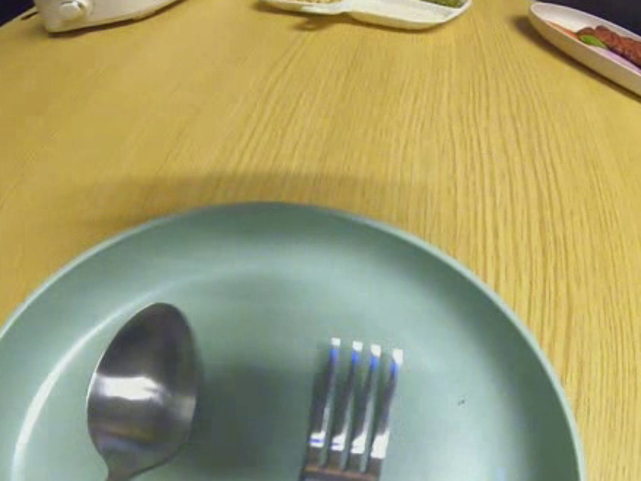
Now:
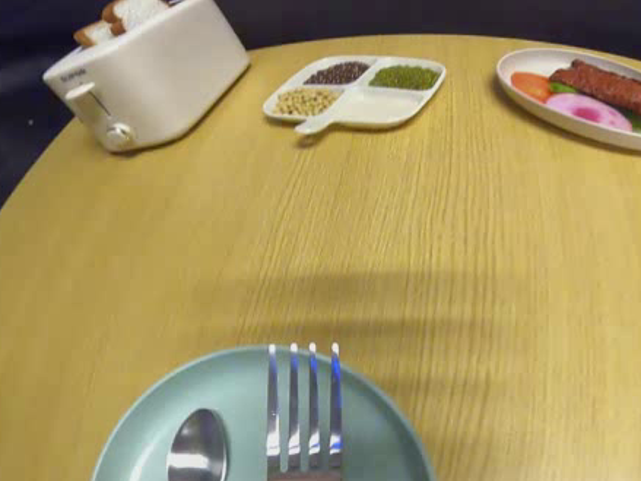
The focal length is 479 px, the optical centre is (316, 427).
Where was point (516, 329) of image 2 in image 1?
[590, 245]
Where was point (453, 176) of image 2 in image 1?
[490, 80]
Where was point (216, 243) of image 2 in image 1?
[182, 103]
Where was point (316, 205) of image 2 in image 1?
[323, 76]
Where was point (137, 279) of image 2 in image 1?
[61, 143]
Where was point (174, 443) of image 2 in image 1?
[105, 363]
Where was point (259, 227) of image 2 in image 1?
[244, 89]
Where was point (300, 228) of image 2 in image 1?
[302, 95]
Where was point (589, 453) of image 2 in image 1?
out of view
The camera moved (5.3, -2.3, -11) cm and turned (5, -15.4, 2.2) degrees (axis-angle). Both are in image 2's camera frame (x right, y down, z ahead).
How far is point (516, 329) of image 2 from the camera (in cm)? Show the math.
Same point in image 1: (590, 245)
Lens distortion: too large to triangulate
Depth ~ 26.1 cm
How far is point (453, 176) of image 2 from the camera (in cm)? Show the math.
Same point in image 1: (490, 80)
Lens distortion: too large to triangulate
Depth ~ 30.6 cm
